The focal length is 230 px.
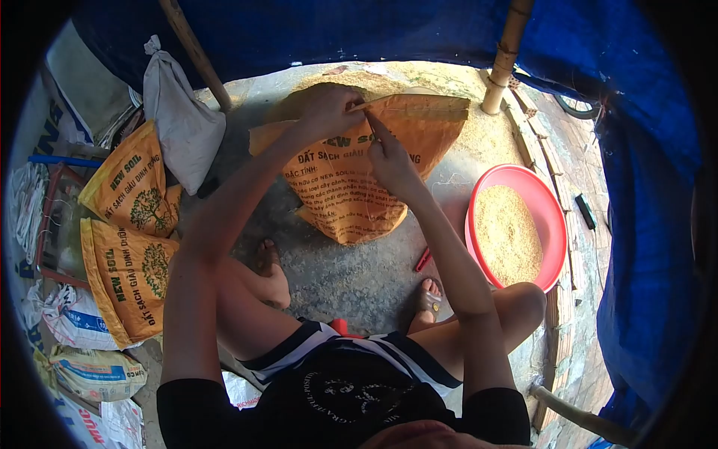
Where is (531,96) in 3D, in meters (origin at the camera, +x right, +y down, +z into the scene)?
(1.130, -0.819, 0.991)

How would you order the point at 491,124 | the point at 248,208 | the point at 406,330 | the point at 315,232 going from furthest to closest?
the point at 491,124, the point at 315,232, the point at 406,330, the point at 248,208

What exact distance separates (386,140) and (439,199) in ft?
1.764

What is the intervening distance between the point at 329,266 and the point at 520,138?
3.288 ft

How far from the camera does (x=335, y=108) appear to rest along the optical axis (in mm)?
283

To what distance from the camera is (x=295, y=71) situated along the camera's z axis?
3.235ft

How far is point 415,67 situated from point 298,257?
1.112 meters

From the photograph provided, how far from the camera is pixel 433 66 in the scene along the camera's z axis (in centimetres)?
100.8

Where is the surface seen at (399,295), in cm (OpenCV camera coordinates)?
(13.3, 22.4, 68.7)

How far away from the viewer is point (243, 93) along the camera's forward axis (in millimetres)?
951

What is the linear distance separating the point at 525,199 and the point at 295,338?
3.018 ft

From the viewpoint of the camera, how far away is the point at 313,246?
0.718 metres

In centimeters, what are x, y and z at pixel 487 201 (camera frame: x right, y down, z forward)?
(46.9, -7.9, 72.6)

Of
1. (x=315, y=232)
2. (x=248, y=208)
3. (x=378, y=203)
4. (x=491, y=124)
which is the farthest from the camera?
(x=491, y=124)

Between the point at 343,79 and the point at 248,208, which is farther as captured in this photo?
the point at 343,79

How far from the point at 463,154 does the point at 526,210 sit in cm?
35.3

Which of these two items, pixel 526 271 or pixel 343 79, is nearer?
pixel 526 271

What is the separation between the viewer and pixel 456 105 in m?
0.334

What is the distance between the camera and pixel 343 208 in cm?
56.6

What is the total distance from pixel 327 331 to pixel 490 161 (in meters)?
0.879

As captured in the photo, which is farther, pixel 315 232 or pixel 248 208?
pixel 315 232

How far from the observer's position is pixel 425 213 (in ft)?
0.954

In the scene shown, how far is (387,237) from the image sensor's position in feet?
2.388
